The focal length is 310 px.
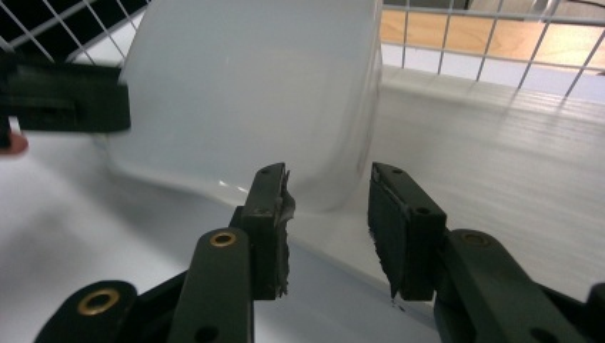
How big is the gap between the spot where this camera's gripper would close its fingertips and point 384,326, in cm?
7.8

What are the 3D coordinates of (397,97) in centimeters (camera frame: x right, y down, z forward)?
(6.5, -5.0, 21.0)

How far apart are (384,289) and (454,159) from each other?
0.082 m

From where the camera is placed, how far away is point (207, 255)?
64 mm

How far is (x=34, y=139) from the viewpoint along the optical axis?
28.8 centimetres

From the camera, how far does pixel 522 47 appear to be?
27.0cm

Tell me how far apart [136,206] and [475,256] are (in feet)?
0.711

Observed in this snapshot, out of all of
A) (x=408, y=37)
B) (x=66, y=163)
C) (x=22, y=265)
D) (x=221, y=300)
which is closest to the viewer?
(x=221, y=300)

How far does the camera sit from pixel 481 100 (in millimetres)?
195

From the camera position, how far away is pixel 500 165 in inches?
6.48

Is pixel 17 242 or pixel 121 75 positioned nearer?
pixel 121 75

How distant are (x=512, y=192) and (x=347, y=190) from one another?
0.082 metres

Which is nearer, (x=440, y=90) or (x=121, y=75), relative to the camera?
(x=121, y=75)

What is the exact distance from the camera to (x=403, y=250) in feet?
0.243

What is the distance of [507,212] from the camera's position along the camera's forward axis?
14.8 cm

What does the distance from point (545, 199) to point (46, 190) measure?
0.334 m

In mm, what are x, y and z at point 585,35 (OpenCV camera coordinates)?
(234, -112, 255)

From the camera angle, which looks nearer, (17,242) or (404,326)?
(404,326)

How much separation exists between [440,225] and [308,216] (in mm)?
100

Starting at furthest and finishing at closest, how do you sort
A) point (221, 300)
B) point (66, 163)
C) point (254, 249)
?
point (66, 163) → point (254, 249) → point (221, 300)

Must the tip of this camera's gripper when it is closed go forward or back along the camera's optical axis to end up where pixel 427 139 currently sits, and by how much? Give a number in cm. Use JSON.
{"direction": "forward", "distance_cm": 7.1}

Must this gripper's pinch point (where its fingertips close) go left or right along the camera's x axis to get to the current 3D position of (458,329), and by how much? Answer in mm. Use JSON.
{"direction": "right", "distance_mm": 24}

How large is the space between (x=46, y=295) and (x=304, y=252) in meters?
0.161

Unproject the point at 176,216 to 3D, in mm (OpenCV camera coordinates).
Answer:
(-83, 30, 205)

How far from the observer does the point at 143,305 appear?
0.060m

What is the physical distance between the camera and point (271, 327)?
0.152 m

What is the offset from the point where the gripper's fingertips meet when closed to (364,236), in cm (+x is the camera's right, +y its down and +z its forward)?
(2.2, 2.6, 4.2)
